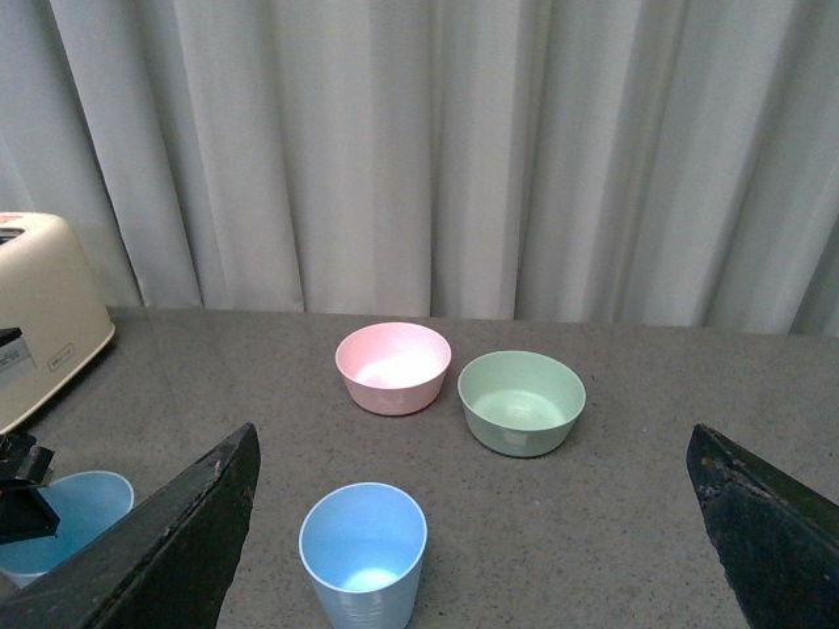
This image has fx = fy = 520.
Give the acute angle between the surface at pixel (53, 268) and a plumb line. 2 degrees
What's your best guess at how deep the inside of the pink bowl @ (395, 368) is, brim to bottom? 0.04 m
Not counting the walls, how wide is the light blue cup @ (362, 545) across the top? 0.07 m
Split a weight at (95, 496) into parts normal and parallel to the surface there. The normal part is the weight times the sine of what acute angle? 19 degrees
